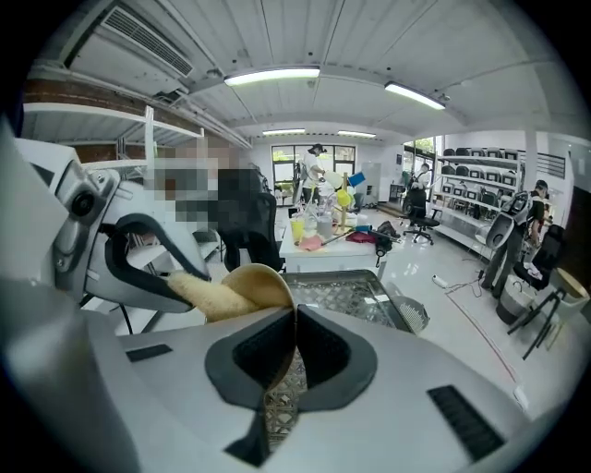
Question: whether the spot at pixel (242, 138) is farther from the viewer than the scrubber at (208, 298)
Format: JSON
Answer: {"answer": true}

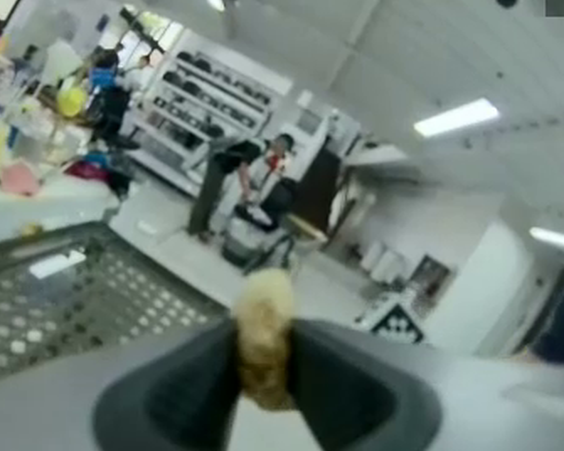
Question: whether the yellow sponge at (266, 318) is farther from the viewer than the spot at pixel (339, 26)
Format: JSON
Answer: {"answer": false}

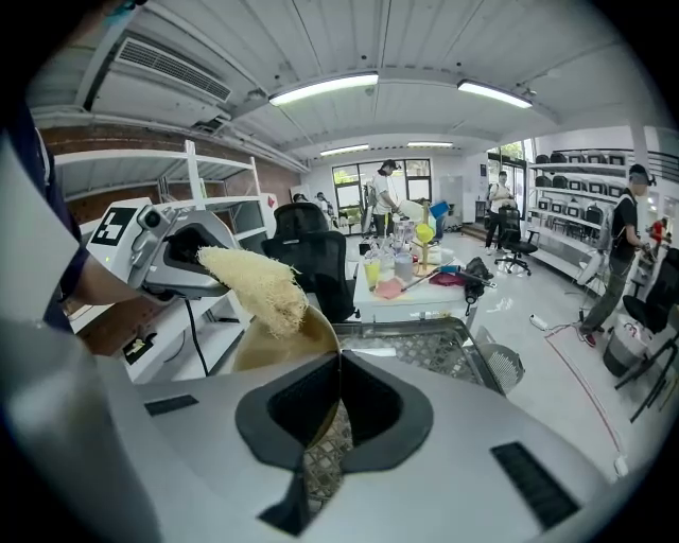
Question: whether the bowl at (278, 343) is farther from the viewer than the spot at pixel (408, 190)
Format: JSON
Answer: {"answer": false}

